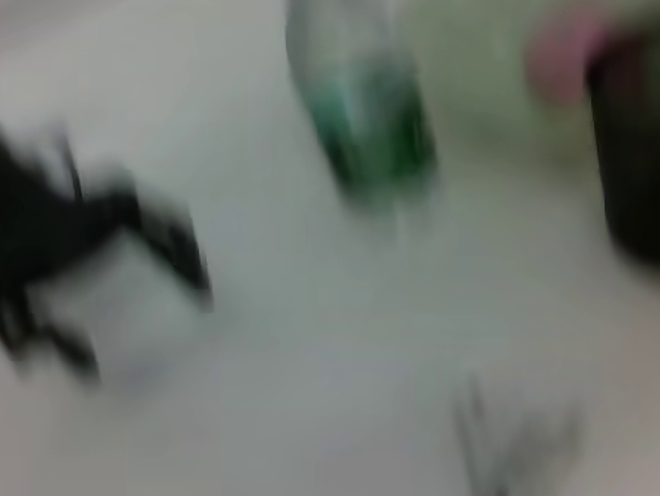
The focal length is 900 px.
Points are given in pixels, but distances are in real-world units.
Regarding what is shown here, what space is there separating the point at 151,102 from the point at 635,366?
417 millimetres

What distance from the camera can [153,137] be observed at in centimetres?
63.7

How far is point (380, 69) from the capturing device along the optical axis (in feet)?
1.43

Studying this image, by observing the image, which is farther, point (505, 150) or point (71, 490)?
point (505, 150)

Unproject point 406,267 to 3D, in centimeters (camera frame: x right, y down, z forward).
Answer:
(4.0, 1.0, 47.3)

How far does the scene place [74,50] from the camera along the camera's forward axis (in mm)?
776

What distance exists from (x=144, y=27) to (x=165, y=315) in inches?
14.05

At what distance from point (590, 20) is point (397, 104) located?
0.17 meters

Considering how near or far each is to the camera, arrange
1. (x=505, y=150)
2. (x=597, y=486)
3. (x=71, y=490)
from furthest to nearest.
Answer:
(x=505, y=150) → (x=71, y=490) → (x=597, y=486)

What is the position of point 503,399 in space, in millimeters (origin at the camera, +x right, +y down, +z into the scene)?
(76, 66, 398)

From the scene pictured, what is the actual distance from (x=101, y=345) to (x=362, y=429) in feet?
0.55

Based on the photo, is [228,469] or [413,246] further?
[413,246]

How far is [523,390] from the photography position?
399mm

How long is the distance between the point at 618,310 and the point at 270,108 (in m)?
0.30

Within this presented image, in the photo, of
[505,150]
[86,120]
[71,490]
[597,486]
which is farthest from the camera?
[86,120]

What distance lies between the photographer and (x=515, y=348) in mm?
416

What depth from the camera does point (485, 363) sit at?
415mm

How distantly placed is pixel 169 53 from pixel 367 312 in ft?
1.17

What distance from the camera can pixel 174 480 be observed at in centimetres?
41.8

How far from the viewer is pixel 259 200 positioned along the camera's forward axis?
55.0 centimetres

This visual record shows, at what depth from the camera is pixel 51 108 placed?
0.71 m

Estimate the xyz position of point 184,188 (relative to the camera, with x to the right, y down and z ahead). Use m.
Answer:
(-0.093, -0.039, 0.582)

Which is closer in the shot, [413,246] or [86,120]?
[413,246]
